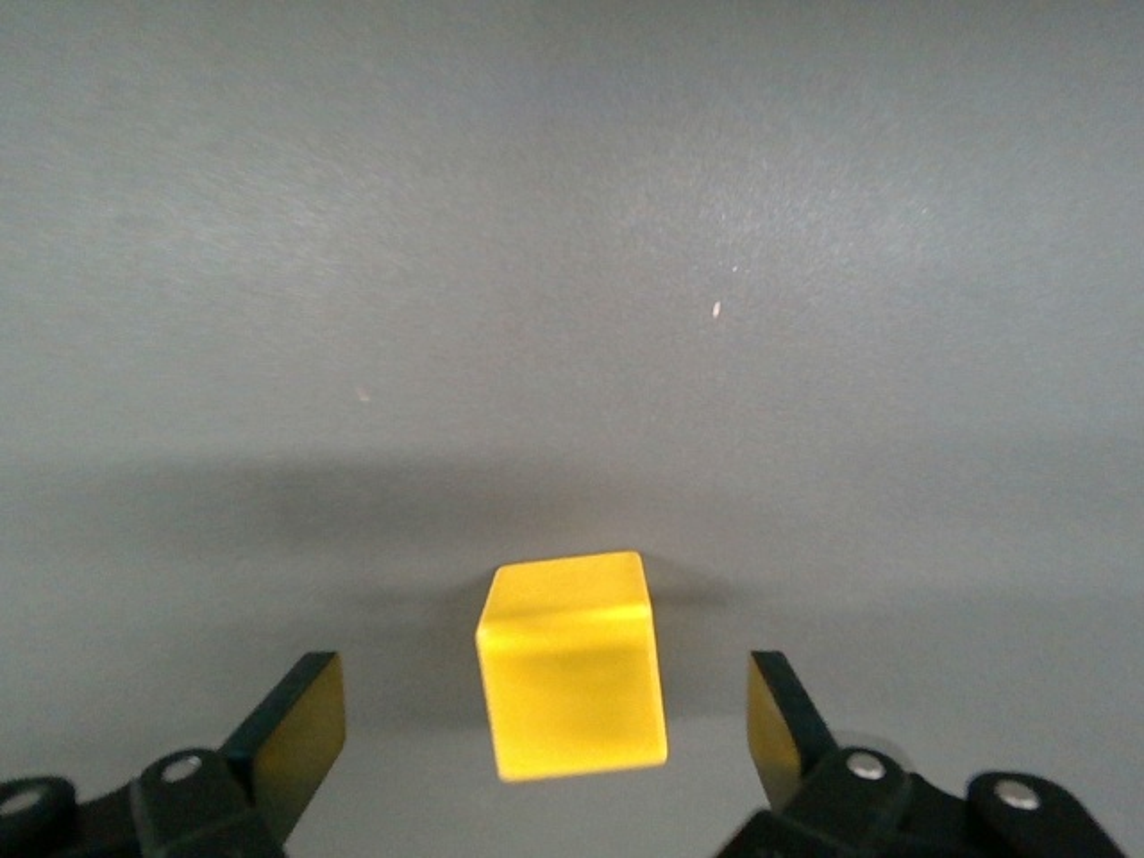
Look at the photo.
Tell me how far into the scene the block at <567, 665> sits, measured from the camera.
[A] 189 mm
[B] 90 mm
[A]
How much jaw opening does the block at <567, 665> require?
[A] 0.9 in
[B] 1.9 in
[B]
